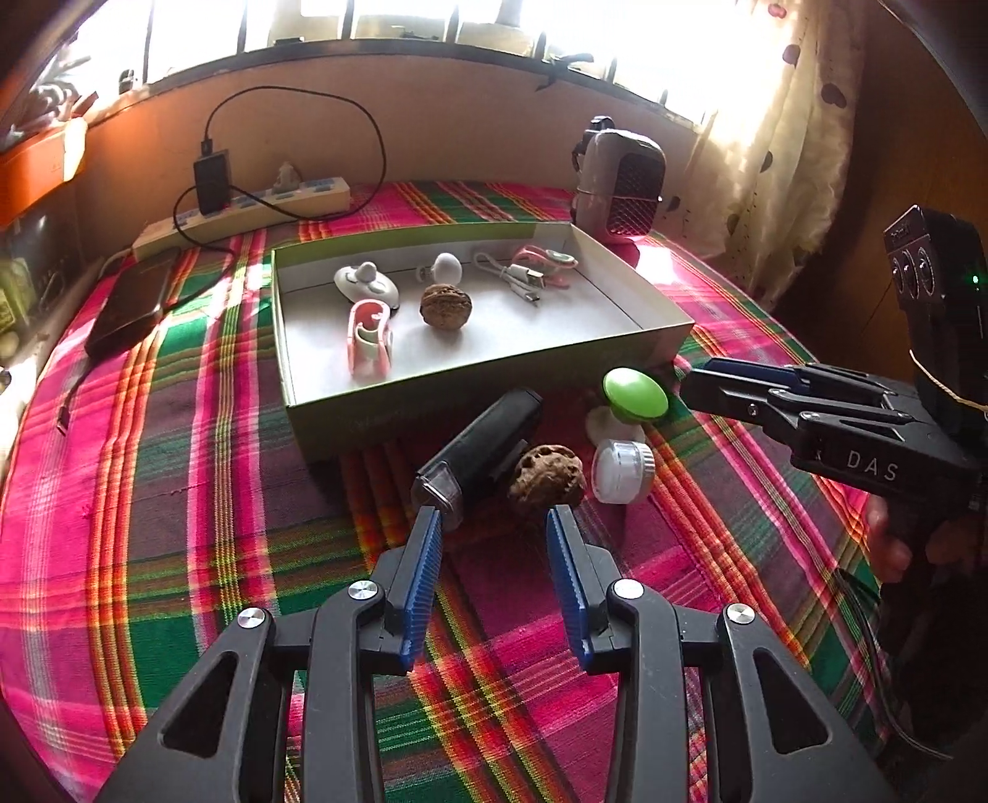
**How far off is the walnut at (444, 307) from the white ball at (447, 272), in centimeters? Number only.**
4.5

**check: width of the walnut at (444, 307) < 4cm?**
Yes

**Looking at this photo, what's the depth of the white ball at (447, 272), in centimeters? Number only.**
23.3

